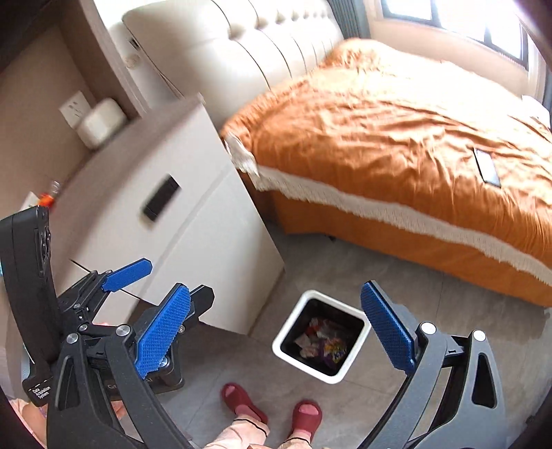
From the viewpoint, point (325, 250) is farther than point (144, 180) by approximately 684 millimetres.
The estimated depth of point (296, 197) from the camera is 660 millimetres.
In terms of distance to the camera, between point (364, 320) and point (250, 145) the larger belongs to point (250, 145).
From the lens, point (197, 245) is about 409 millimetres away.
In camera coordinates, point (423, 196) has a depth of 433 millimetres.
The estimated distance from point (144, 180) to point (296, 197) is 473 millimetres.
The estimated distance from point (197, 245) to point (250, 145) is 379 millimetres.
